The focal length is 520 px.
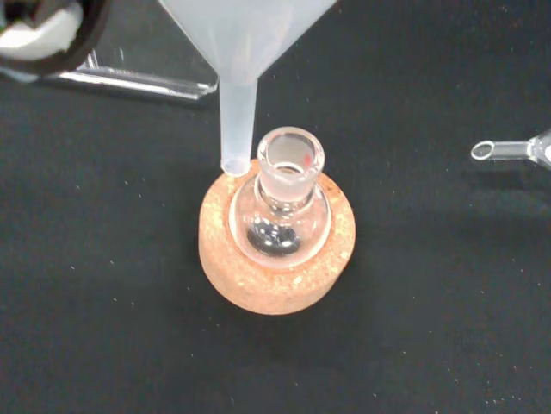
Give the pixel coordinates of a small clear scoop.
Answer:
(510, 151)

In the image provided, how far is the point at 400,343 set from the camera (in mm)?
270

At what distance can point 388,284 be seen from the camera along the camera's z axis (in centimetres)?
28.5

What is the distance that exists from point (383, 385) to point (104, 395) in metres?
0.131

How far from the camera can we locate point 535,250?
309 mm

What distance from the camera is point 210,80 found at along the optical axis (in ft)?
1.105

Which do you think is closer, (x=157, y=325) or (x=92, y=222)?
(x=157, y=325)

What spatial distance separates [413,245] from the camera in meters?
0.299

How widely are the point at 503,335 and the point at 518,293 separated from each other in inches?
1.11

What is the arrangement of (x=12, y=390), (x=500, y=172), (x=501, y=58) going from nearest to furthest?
(x=12, y=390), (x=500, y=172), (x=501, y=58)

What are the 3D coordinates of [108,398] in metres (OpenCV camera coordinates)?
(-0.076, 0.085, 0.237)

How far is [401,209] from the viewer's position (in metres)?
0.310

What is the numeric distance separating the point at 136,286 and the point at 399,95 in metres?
0.212

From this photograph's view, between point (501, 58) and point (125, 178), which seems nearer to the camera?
point (125, 178)

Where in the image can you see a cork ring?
(277, 279)

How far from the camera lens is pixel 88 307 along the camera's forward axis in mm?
256

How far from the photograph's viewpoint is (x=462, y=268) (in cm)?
29.6

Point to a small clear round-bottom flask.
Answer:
(283, 208)

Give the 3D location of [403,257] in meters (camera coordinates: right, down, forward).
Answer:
(0.070, 0.028, 0.294)

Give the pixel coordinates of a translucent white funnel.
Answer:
(247, 44)

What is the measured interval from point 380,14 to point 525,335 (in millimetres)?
247
